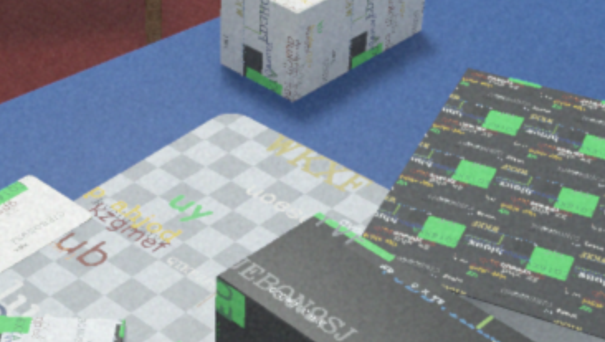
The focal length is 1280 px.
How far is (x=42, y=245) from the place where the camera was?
65.9 cm

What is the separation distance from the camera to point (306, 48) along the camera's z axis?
0.768 meters

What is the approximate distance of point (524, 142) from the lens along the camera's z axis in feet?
2.330

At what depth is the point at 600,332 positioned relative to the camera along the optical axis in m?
0.590

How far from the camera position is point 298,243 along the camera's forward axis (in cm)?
55.8

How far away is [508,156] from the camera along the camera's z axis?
2.294 feet
